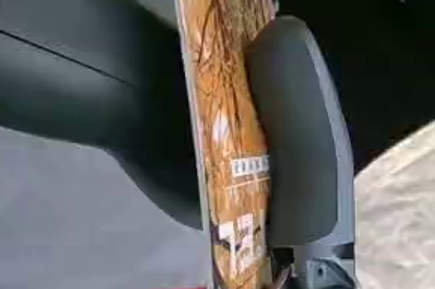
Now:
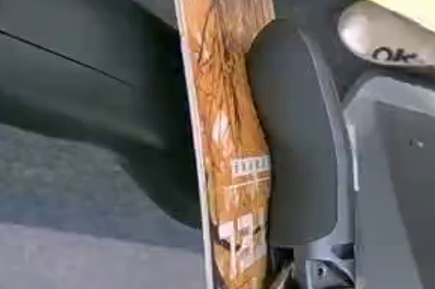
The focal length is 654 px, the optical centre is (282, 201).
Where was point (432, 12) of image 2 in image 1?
out of view
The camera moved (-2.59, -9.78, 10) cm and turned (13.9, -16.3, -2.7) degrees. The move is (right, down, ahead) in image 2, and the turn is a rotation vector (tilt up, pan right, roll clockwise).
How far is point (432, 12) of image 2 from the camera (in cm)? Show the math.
In image 1: out of view, so can't triangulate
Depth by eye ~ 24.5 cm
